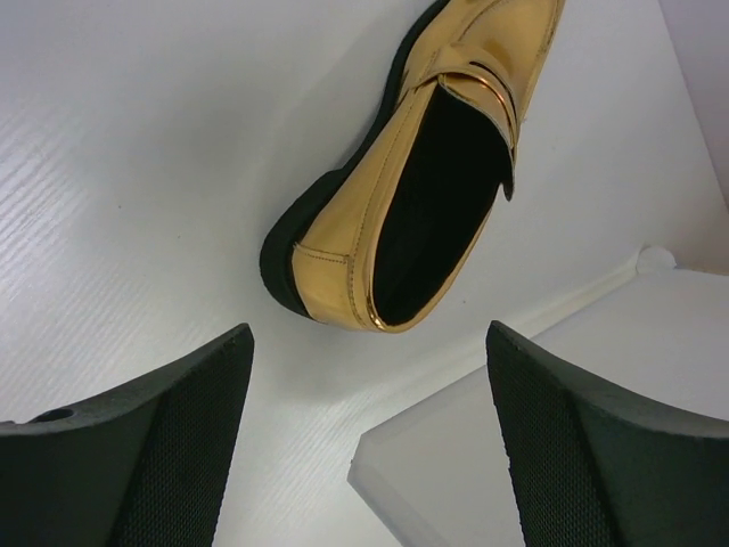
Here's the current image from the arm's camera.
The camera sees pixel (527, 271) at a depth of 39.3 centimetres.
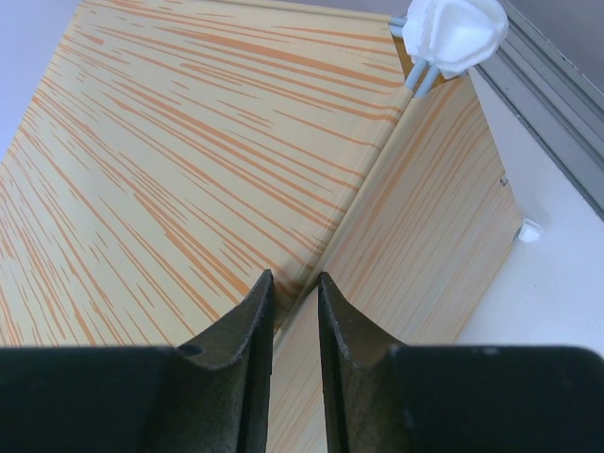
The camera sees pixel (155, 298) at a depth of 19.6 centimetres.
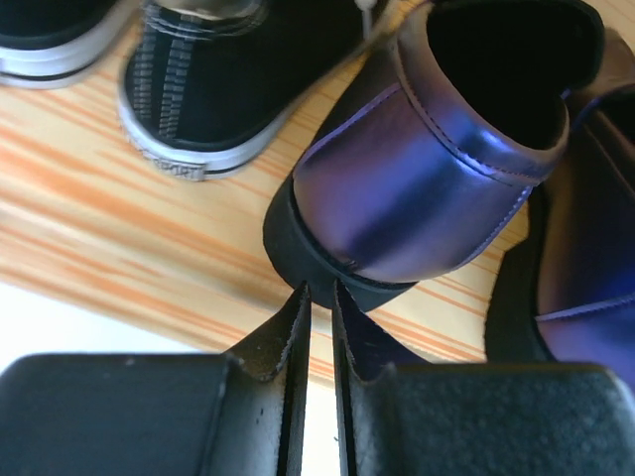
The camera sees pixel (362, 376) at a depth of 6.2 centimetres.
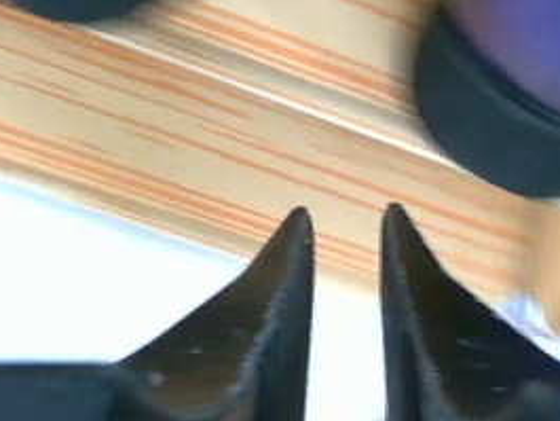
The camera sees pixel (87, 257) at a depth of 34.4 centimetres.
